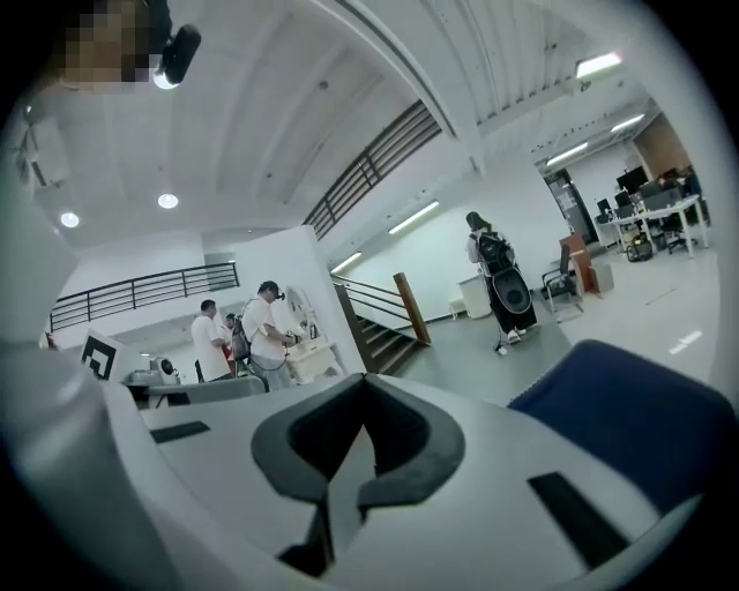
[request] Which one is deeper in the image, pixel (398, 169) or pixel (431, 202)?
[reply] Of pixel (431, 202) and pixel (398, 169), the more distant from the viewpoint is pixel (431, 202).
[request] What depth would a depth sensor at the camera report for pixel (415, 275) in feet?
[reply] Looking through the camera, pixel (415, 275) is about 13.3 ft away.
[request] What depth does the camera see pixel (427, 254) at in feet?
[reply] The camera's distance to pixel (427, 254) comes out to 12.3 ft.
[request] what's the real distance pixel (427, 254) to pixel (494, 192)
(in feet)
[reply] The real-world distance between pixel (427, 254) and pixel (494, 192) is approximately 6.1 ft.
